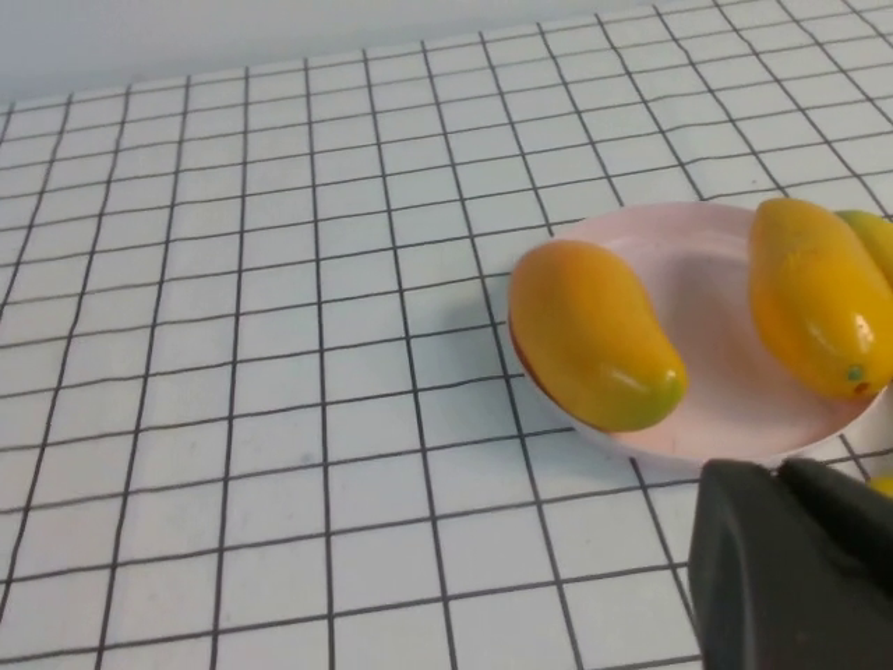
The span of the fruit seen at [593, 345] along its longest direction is 0.101 metres.
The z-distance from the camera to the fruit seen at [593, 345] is 0.371 metres.
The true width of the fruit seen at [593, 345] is 0.065 metres.
